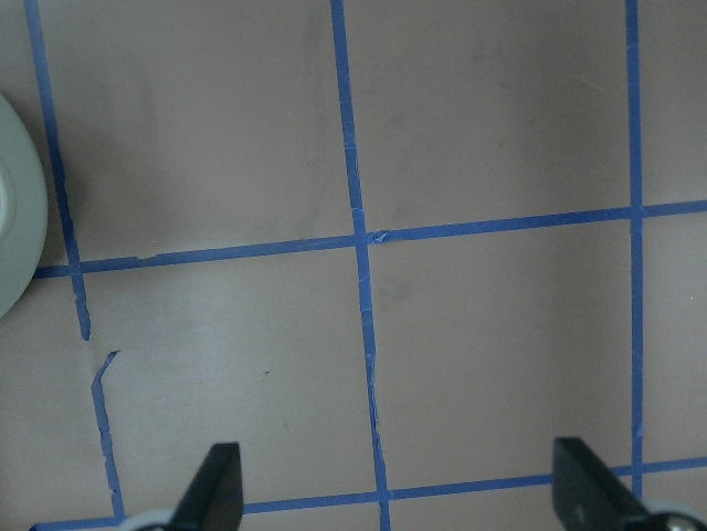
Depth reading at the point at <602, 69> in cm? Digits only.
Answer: 41.0
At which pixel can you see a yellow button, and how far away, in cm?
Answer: Not in this picture
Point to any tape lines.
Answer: <368, 333>
